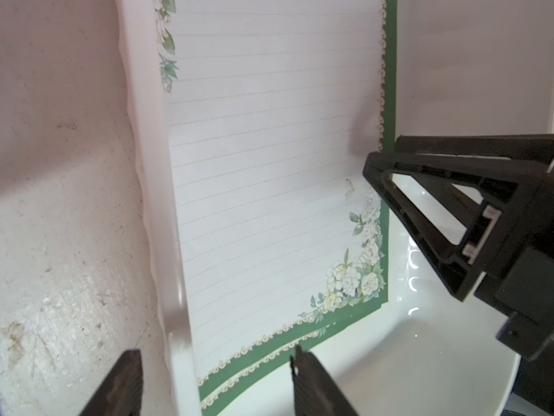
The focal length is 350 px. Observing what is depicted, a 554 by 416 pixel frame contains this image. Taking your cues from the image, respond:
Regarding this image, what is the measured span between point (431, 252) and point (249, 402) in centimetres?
13.9

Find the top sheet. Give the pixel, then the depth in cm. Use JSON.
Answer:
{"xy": [275, 113], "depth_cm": 19.2}

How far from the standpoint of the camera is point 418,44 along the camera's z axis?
25.2cm

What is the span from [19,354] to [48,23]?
131 mm

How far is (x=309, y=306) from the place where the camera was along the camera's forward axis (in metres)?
0.244

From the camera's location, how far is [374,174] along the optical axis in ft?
0.748

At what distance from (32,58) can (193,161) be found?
8.0 centimetres

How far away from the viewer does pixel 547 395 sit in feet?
1.231

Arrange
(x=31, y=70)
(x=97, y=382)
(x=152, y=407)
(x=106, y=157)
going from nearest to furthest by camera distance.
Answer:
1. (x=31, y=70)
2. (x=106, y=157)
3. (x=97, y=382)
4. (x=152, y=407)

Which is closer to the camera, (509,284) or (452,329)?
(509,284)

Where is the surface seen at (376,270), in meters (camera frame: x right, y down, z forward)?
(0.070, 0.042, 0.279)

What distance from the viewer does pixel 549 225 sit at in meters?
0.169

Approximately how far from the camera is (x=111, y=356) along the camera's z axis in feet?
0.542

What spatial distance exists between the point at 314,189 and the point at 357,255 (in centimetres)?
6.6

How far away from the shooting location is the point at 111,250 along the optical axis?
0.153 m

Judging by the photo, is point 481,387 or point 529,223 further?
point 481,387

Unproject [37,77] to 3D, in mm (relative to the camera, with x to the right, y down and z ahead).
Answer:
(-94, -48, 118)

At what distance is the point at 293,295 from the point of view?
0.764 feet
